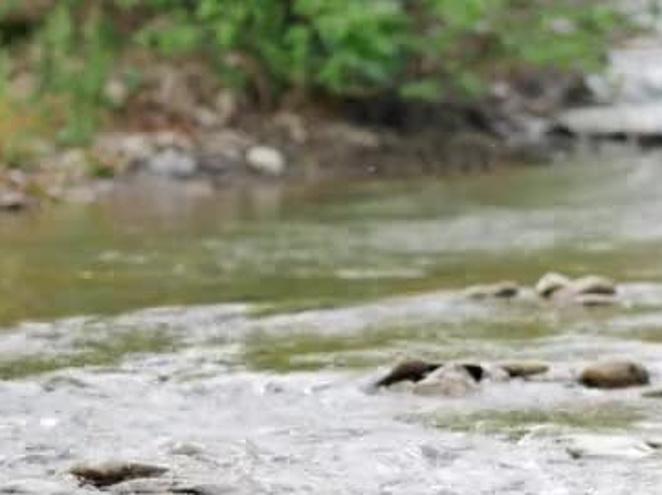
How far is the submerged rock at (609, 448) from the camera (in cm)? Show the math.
Endpoints: (564, 447), (655, 448)
True size ≈ 19.3 cm
Size in the image = √((655 - 564)² + (448 - 447)²) = 91 px
Focal length ≈ 3520 px
Depth = focal length × true size / size in the image = 3520 × 19.3 / 91 = 746.5 cm
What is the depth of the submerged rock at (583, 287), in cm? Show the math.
Endpoints: (549, 296), (617, 292)
True size ≈ 23.8 cm
Size in the image = √((617 - 549)² + (296 - 292)²) = 68 px
Depth = focal length × true size / size in the image = 3520 × 23.8 / 68 = 1232.0 cm
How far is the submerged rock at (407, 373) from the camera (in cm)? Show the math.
Endpoints: (373, 386), (441, 363)
True size ≈ 18.5 cm
Size in the image = √((441 - 373)² + (386 - 363)²) = 72 px
Depth = focal length × true size / size in the image = 3520 × 18.5 / 72 = 904.4 cm
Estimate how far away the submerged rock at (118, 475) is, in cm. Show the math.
Endpoints: (74, 477), (167, 469)
True size ≈ 18.8 cm
Size in the image = √((167 - 74)² + (477 - 469)²) = 93 px
Depth = focal length × true size / size in the image = 3520 × 18.8 / 93 = 711.6 cm
